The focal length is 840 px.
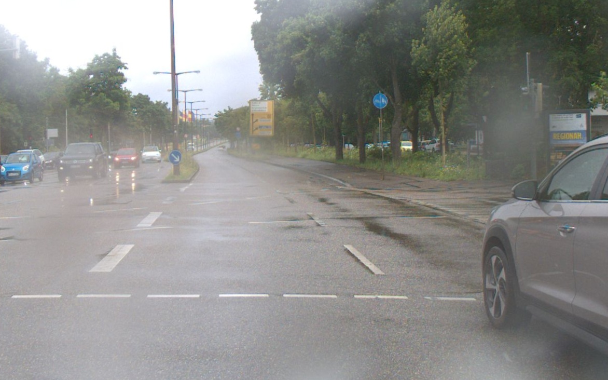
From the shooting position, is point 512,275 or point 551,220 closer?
point 551,220

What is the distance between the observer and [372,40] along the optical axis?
41.4 m

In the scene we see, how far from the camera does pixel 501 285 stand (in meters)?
7.40

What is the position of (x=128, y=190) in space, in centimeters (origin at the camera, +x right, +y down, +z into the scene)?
(-750, 4, 3558)

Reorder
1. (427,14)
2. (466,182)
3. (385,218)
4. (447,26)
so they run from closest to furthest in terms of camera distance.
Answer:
(385,218) < (466,182) < (447,26) < (427,14)

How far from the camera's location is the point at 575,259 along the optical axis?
592 cm

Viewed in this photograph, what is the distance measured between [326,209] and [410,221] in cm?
311

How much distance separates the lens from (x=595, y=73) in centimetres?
3999

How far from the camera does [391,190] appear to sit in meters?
28.3

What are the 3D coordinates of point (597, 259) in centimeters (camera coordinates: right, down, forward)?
(188, 42, 558)

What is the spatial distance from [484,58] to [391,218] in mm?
24969

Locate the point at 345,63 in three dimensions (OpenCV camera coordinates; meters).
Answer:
(2.12, -6.19, 43.13)

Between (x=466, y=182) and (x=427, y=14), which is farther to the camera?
(x=427, y=14)

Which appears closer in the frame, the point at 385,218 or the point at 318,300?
the point at 318,300

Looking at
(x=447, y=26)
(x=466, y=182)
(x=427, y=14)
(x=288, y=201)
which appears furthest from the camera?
(x=427, y=14)

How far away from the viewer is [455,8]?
40.7 meters

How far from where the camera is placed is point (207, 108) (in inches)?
1421

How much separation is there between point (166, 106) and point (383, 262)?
85.9 feet

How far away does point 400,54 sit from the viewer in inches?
1633

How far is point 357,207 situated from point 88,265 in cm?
1019

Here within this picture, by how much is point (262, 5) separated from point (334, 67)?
2012 centimetres

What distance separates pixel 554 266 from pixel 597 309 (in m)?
0.74

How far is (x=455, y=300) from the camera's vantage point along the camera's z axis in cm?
843
